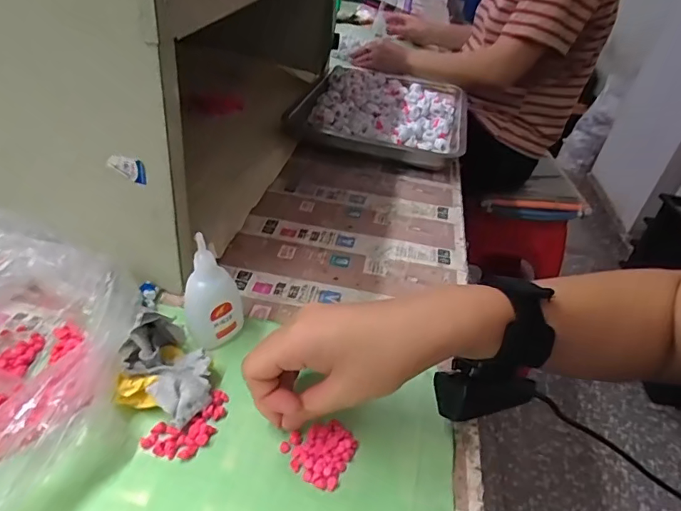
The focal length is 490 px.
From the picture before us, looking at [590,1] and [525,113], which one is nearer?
[590,1]

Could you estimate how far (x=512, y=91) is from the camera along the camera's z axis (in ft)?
2.72

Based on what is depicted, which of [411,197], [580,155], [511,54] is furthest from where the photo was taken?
[580,155]

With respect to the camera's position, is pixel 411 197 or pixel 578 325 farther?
pixel 411 197

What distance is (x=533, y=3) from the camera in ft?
2.25

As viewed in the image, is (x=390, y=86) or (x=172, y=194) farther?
(x=390, y=86)

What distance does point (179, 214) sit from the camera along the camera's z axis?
385mm

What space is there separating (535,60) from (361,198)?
40.1cm

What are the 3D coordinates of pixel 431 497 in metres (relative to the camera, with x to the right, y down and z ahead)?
(0.057, 0.151, 0.306)

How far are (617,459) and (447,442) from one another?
3.288 feet

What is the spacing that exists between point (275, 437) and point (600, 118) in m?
1.57

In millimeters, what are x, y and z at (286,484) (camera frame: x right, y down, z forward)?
(-34, 142, 303)

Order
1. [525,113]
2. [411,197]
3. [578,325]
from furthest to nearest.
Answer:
[525,113], [411,197], [578,325]

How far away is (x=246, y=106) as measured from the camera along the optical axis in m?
0.76

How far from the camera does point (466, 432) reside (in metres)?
0.35

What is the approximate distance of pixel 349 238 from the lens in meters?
0.53

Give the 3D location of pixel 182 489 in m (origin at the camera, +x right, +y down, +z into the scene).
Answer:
(-0.095, 0.141, 0.294)

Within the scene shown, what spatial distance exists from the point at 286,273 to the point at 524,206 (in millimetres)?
653

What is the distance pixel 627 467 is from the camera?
3.589ft

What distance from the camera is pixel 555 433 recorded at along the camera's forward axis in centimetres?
113.6

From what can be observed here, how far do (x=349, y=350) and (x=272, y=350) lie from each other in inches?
1.81

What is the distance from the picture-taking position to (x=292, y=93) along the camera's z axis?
81.3 cm

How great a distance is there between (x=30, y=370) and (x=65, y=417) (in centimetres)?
9.2
